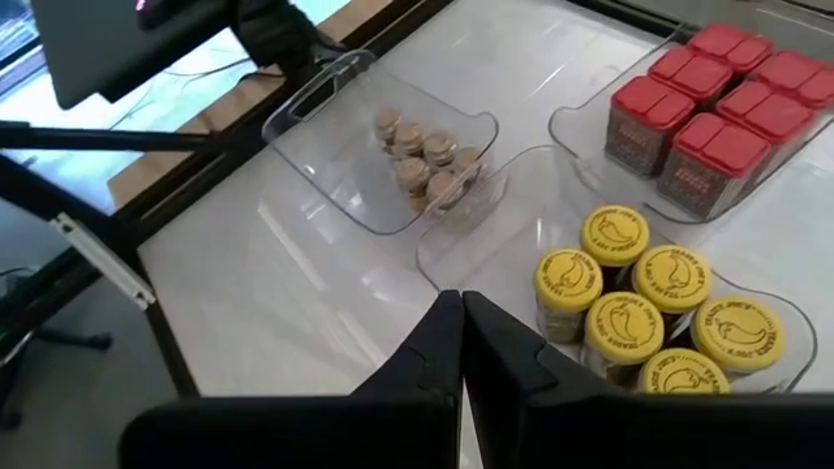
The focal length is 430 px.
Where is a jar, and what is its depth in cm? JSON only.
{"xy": [568, 274], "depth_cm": 31.7}
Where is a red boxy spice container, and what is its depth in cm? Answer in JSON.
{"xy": [719, 151], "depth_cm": 36.4}
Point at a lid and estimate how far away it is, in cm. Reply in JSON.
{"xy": [615, 227], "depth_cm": 32.4}
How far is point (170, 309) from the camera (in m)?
0.545
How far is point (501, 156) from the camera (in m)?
0.530
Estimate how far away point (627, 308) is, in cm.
29.6
